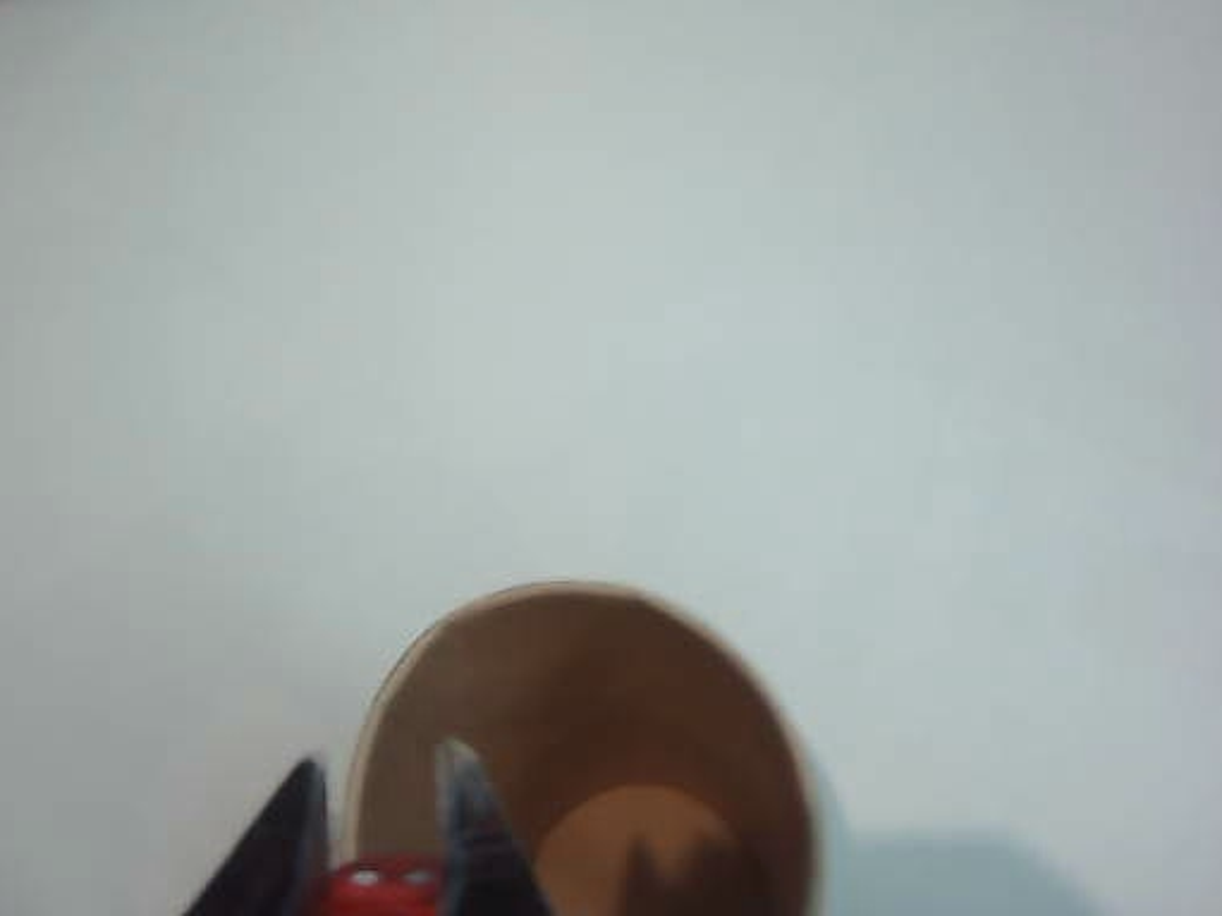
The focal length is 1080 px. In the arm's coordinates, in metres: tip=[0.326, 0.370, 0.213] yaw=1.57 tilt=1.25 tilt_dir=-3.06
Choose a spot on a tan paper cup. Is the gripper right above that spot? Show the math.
Tan paper cup: pixel (589, 759)
Where the gripper would land: below the image
Offset right in the image: about -0.006 m
Offset up in the image: about 0.049 m
Image right, in the arm's axes = (cos(yaw), sin(yaw)) = (cos(1.57), sin(1.57)) = (0.001, 1.000)
Image up, in the arm's axes = (-sin(yaw), cos(yaw)) = (-1.000, 0.001)
Move = offset right * image right + offset up * image up = -0.006 * (0.001, 1.000) + 0.049 * (-1.000, 0.001) = (-0.049, -0.006) m
Goal = tip + move = (0.326, 0.370) + (-0.049, -0.006) = (0.277, 0.364) m
Distance to move = sqrt((-0.049)^2 + (-0.006)^2) = 0.049 m
Lined up (within 0.02 m)? 0.049 >= 0.02, so no
